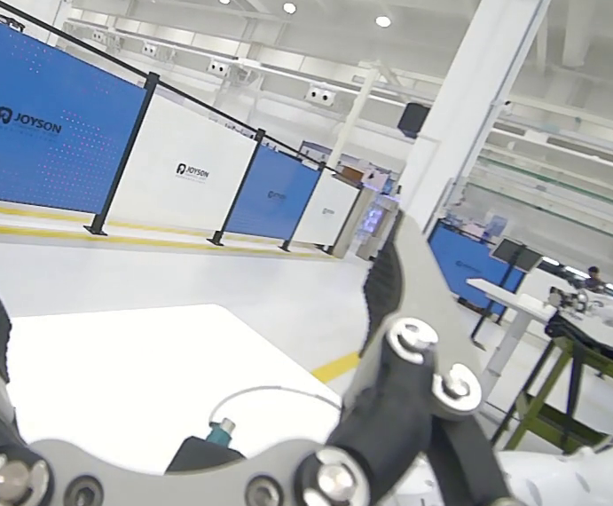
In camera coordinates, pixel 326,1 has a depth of 775.4 cm.
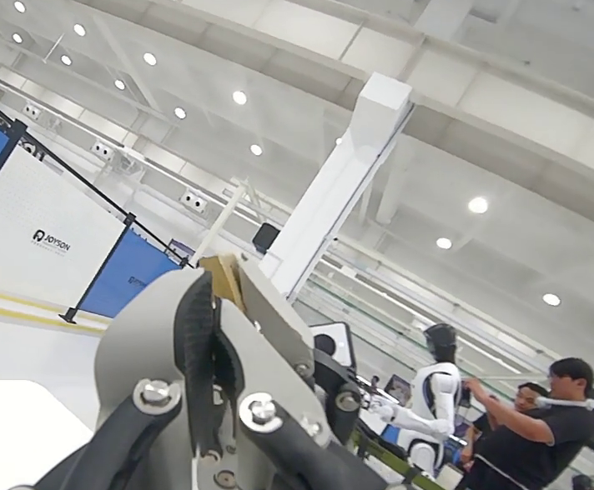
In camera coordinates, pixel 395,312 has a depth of 775.2 cm.
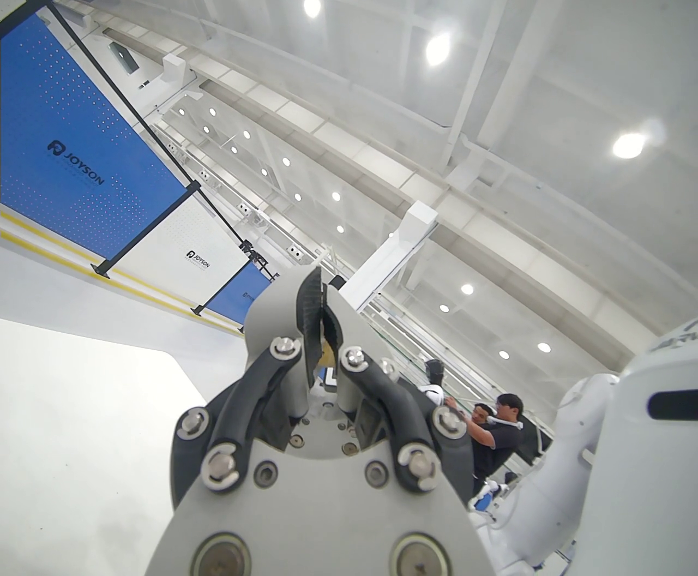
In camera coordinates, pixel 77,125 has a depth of 139.1 cm.
